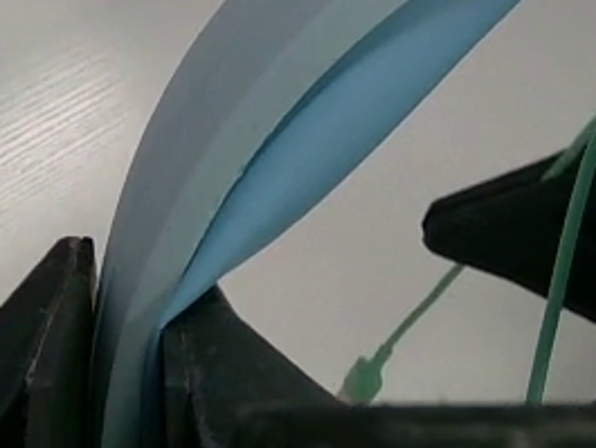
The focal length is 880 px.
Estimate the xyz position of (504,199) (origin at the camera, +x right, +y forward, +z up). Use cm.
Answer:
(6.3, 28.8, 0.8)

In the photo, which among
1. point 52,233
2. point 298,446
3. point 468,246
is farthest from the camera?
point 52,233

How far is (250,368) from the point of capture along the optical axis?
0.091 meters

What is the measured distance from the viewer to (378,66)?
114mm

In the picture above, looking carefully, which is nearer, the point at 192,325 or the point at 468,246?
the point at 192,325

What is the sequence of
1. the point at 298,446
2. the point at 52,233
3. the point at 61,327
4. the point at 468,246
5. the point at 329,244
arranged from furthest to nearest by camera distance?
the point at 329,244 → the point at 52,233 → the point at 468,246 → the point at 61,327 → the point at 298,446

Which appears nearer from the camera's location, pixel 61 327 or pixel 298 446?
pixel 298 446

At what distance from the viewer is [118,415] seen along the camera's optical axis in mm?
112

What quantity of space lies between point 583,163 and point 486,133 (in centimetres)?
37.4

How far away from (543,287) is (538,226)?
0.085 feet

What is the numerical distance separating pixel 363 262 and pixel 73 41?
0.229m

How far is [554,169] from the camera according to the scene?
28.7 centimetres

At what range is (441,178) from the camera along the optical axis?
621 millimetres

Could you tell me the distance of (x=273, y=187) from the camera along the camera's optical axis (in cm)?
11.3

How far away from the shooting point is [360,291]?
0.567 metres

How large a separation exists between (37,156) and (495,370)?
1.049ft

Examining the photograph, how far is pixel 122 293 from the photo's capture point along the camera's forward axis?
0.109 meters

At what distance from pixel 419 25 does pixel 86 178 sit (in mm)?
415

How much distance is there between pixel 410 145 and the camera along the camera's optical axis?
0.618m

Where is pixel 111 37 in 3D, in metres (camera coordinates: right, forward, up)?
(-0.117, 0.539, 0.117)

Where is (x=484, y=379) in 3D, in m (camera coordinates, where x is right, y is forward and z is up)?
(0.115, 0.588, -0.097)

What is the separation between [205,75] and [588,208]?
0.199 metres
